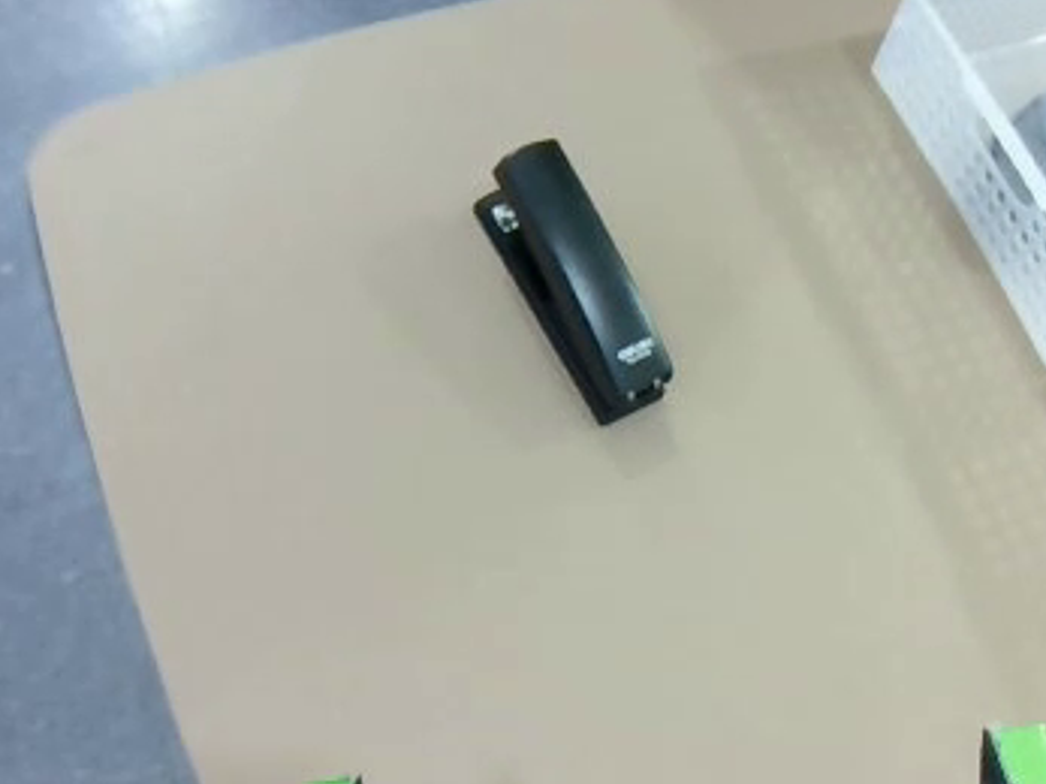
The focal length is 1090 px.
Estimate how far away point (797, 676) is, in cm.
45.2
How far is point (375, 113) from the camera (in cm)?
49.6
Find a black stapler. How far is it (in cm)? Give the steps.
Location: (544, 227)
Edge pixels: (505, 156), (642, 404)
Size in pixels = √((642 − 505)² + (404 − 156)²) = 283 px
Physical size ≈ 11.8 cm
Depth = focal length × physical size / size in pixels = 1090 × 11.8 / 283 = 45.4 cm
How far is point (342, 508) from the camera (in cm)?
43.8
